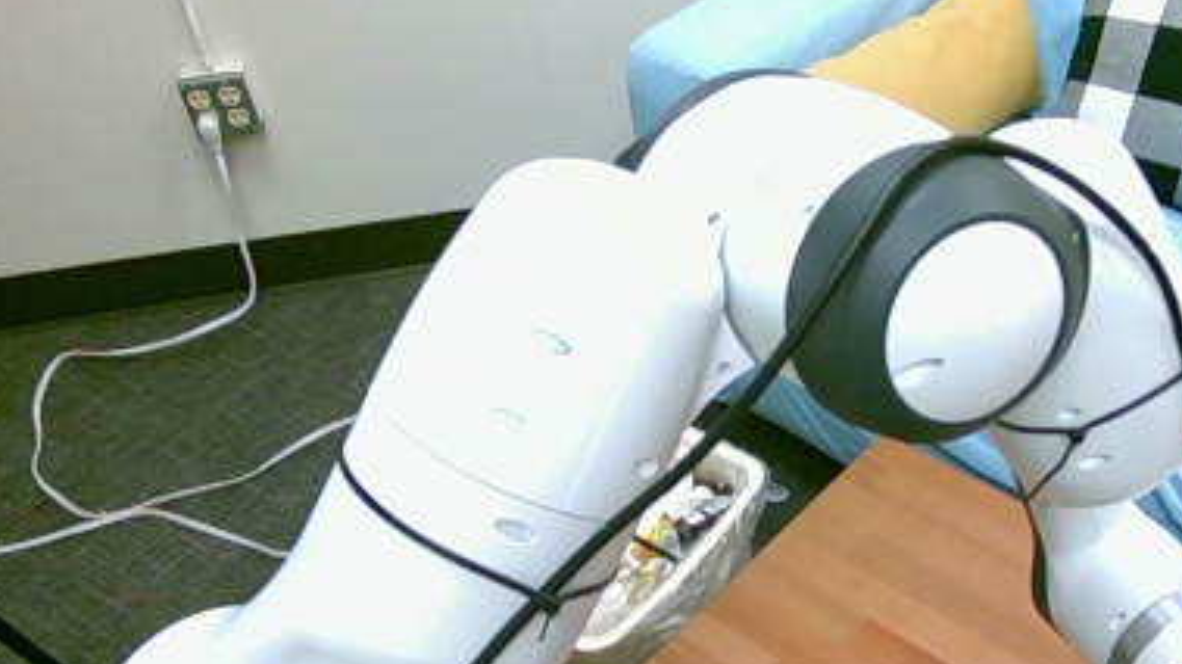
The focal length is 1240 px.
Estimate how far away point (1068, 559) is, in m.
0.750
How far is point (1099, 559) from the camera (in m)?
0.755
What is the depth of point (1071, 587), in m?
0.759
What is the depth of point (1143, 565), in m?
0.744
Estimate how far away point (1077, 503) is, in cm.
58.2
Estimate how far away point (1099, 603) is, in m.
0.745
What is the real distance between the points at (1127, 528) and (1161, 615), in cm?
6.8
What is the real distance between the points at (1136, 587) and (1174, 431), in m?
0.228
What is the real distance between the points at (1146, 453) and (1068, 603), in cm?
24.4
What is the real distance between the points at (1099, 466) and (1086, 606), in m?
0.228
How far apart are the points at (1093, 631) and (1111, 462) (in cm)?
23.2
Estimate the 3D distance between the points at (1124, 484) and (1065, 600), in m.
0.226
